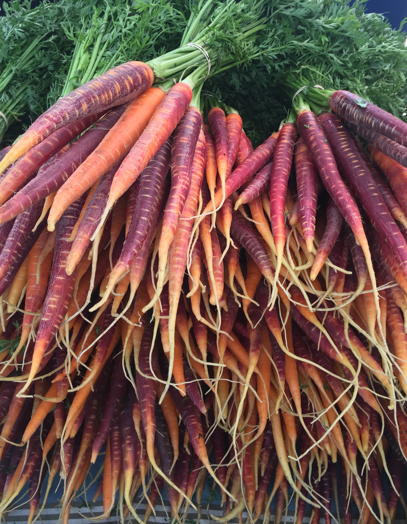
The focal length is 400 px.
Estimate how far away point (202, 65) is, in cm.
39.3
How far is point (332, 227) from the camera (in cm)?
35.0
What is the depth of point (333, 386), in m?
0.37
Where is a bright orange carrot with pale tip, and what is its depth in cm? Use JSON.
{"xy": [184, 234], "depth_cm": 32.9}
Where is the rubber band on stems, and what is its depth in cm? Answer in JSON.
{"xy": [203, 53], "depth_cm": 38.9}
